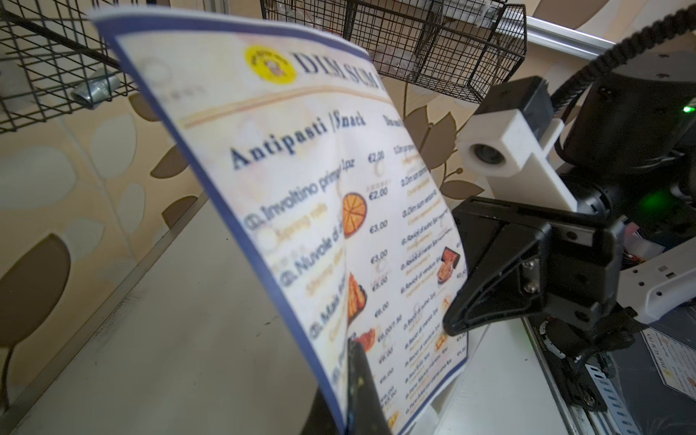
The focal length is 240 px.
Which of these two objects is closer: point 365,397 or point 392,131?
point 365,397

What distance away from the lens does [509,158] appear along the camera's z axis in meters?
0.144

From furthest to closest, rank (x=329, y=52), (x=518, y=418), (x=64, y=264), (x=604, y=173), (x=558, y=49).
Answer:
(x=558, y=49) → (x=518, y=418) → (x=64, y=264) → (x=604, y=173) → (x=329, y=52)

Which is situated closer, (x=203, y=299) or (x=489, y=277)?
(x=489, y=277)

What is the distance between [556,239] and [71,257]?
0.521 metres

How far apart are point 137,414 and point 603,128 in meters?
0.524

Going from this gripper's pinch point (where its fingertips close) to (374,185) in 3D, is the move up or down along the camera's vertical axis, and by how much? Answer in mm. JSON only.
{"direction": "up", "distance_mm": 64}

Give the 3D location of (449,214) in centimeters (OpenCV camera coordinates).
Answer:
(6.1, -0.2, 14.5)

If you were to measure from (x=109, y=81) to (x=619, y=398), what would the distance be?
0.775 m

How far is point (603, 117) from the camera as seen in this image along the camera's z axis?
173 millimetres

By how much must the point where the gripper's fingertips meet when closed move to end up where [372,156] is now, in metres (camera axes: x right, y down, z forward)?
(0.011, -0.075, 0.010)

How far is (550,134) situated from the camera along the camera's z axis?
153mm

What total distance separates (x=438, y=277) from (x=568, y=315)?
0.366ft

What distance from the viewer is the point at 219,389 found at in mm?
315

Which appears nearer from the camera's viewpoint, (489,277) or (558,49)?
(489,277)

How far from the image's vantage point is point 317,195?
0.069 meters

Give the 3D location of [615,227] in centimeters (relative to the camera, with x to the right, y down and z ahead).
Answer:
(16.7, 0.6, 15.0)

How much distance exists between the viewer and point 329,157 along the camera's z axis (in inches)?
3.06

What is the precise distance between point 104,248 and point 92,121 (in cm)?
16.6

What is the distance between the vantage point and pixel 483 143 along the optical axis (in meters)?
0.147

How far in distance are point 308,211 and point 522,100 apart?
14.7cm

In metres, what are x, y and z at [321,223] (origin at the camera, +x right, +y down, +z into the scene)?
(-0.007, 0.002, 0.068)

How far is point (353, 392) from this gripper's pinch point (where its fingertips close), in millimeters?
29

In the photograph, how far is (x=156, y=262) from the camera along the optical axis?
0.412m

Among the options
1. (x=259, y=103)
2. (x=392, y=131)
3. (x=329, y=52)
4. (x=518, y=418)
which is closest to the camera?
(x=259, y=103)

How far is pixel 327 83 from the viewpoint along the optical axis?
8.4 cm

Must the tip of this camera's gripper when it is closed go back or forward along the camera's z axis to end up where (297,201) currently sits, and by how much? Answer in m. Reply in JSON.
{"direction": "back", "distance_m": 0.033}
